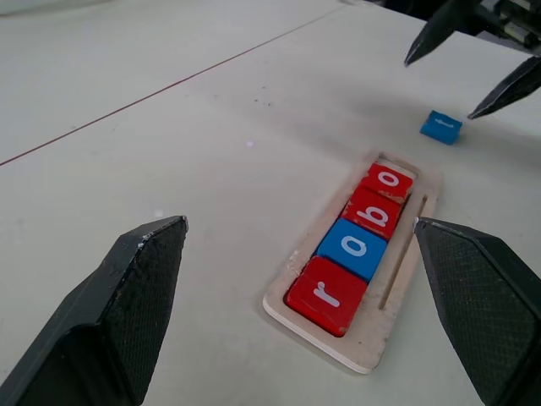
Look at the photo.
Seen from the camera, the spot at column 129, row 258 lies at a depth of 2.7 in.
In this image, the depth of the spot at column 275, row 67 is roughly 13.3 in.
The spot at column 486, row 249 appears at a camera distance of 2.8 in.
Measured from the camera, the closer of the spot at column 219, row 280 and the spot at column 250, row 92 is the spot at column 219, row 280.
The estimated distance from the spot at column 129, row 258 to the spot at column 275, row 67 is 12.3 in.
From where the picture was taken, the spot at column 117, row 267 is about 2.6 in away.
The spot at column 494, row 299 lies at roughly 2.6 in from the camera.
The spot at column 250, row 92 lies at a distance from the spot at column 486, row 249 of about 10.1 in.
